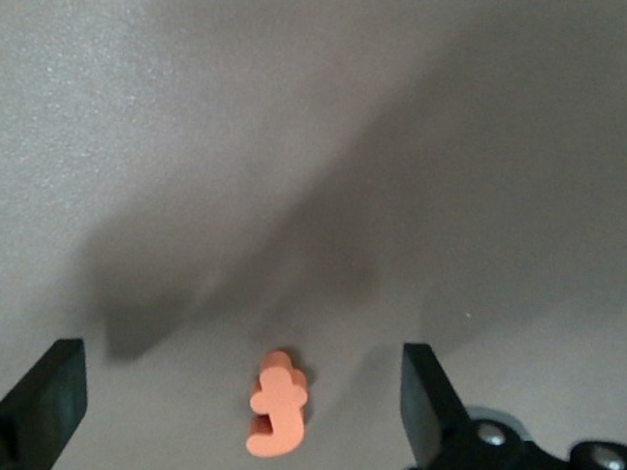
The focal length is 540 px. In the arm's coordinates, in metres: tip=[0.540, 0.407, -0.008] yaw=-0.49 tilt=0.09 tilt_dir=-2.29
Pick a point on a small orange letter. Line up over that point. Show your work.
Small orange letter: at (277, 399)
Where the gripper would land: (248, 354)
Error right in the image ≈ 0.009 m
Error up in the image ≈ -0.006 m
Image right, in the arm's axes = (cos(yaw), sin(yaw)) = (cos(-0.49), sin(-0.49)) = (0.882, -0.471)
Image up, in the arm's axes = (-sin(yaw), cos(yaw)) = (0.471, 0.882)
Move = error right × image right + error up × image up = 0.009 × (0.882, -0.471) + (-0.006) × (0.471, 0.882) = (0.005, -0.010) m
New position = tip + move = (0.540, 0.407) + (0.005, -0.010) = (0.545, 0.397) m
Length of the move = √(0.005² + (-0.010)²) = 0.011 m
Lined up to begin with (within 0.02 m)? 0.011 < 0.02, so yes
